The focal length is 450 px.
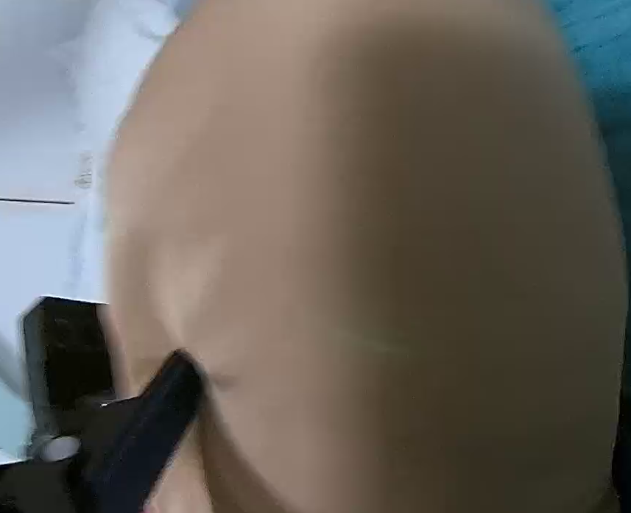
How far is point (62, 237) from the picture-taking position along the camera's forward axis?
677mm

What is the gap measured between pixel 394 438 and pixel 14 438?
73.9cm

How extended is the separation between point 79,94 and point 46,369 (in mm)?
541

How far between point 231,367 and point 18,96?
80.7 cm

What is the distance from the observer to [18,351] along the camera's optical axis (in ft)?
2.037

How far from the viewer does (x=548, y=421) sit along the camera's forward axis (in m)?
0.069

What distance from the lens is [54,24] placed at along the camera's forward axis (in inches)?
26.28

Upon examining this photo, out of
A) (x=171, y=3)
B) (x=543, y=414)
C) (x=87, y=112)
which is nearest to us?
(x=543, y=414)

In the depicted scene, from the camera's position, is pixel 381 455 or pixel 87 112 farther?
pixel 87 112

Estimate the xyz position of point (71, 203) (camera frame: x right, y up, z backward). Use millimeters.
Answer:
(-416, 82, -688)

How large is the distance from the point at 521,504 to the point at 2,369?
77.3 centimetres

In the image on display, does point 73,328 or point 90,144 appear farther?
point 90,144

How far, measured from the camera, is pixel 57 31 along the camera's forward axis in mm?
672

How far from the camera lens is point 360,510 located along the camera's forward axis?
0.075 meters

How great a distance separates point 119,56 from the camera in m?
0.452

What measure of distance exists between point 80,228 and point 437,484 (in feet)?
2.472

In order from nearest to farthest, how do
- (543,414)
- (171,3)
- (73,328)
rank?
(543,414)
(73,328)
(171,3)

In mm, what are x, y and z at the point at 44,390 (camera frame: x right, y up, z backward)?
(-176, -87, -246)

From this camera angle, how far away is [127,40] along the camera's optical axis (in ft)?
1.438

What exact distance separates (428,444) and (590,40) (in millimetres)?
115

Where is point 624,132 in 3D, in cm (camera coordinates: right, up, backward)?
(8.0, 3.2, -9.6)

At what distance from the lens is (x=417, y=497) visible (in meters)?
0.072

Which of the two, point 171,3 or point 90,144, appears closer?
point 171,3
